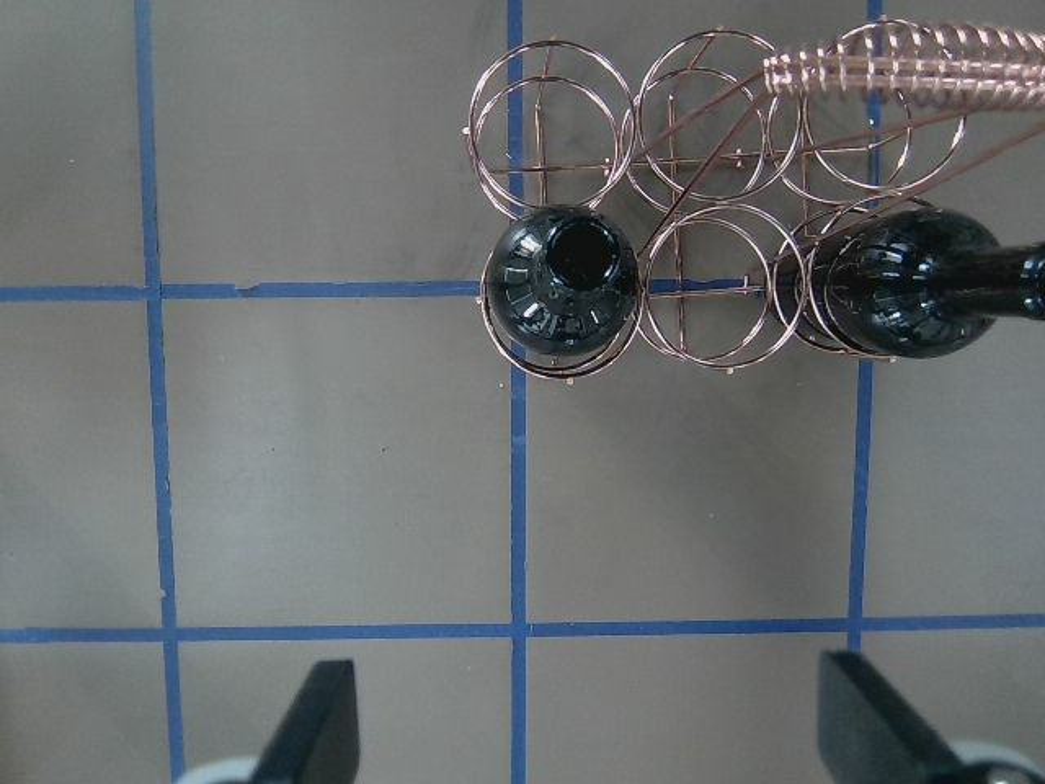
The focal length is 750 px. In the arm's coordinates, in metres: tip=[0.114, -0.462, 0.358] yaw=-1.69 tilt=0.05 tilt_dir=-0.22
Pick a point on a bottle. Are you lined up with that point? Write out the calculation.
Bottle: pixel (916, 281)
Going straight down, the gripper lands at: (543, 452)
Error right in the picture ≈ 0.167 m
Error up in the picture ≈ 0.098 m
Picture right, in the arm's axes = (cos(yaw), sin(yaw)) = (cos(-1.69), sin(-1.69)) = (-0.119, -0.993)
Picture up, in the arm's axes = (-sin(yaw), cos(yaw)) = (0.993, -0.119)
Move = error right * picture right + error up * picture up = 0.167 * (-0.119, -0.993) + 0.098 * (0.993, -0.119) = (0.077, -0.177) m
Target = tip + move = (0.114, -0.462) + (0.077, -0.177) = (0.191, -0.639) m
Length of the move = sqrt(0.077^2 + (-0.177)^2) = 0.193 m
Lined up (within 0.02 m)? 0.193 >= 0.02, so no
